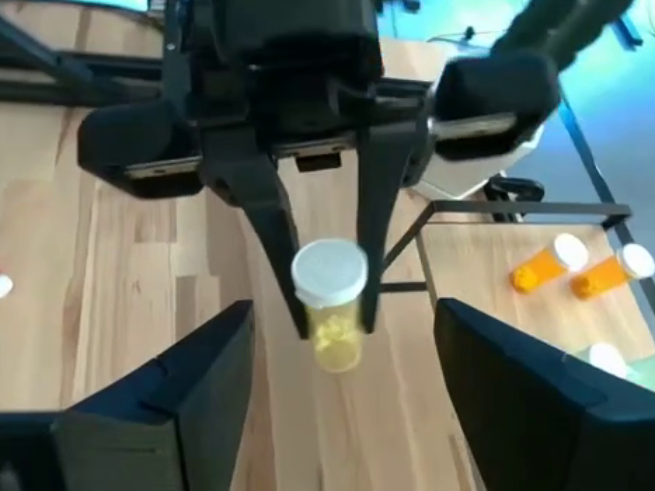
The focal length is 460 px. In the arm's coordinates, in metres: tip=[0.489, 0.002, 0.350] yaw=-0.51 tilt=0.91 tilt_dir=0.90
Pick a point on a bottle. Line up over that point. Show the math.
Bottle: pixel (330, 302)
Where the gripper would land: (240, 456)
Error right in the picture ≈ 0.006 m
Error up in the picture ≈ 0.023 m
Picture right, in the arm's axes = (cos(yaw), sin(yaw)) = (cos(-0.51), sin(-0.51)) = (0.873, -0.488)
Picture up, in the arm's axes = (-sin(yaw), cos(yaw)) = (0.488, 0.873)
Move = error right × picture right + error up × picture up = 0.006 × (0.873, -0.488) + 0.023 × (0.488, 0.873) = (0.016, 0.017) m
Goal = tip + move = (0.489, 0.002) + (0.016, 0.017) = (0.505, 0.019) m
Distance to move = √(0.016² + 0.017²) = 0.023 m
Lined up before the move (within 0.02 m)? 0.023 ≥ 0.02, so no
